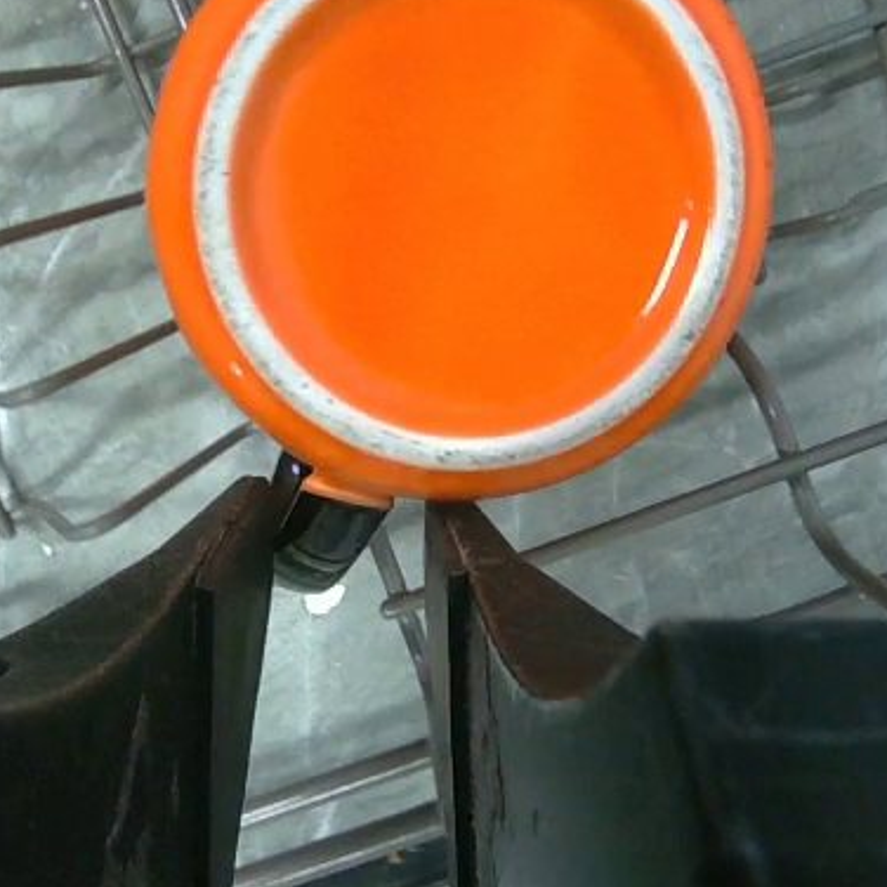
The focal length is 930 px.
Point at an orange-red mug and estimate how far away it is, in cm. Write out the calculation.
Pixel: (458, 173)
Opposite edges: (173, 304), (749, 56)
Apparent span = √((749 − 173)² + (304 − 56)²) = 627 px
Real span ≈ 7.8 cm
Distance = focal length × real span / apparent span = 930 × 7.8 / 627 = 11.6 cm
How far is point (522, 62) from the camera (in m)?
0.116
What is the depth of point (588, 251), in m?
0.119
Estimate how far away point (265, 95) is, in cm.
11.4
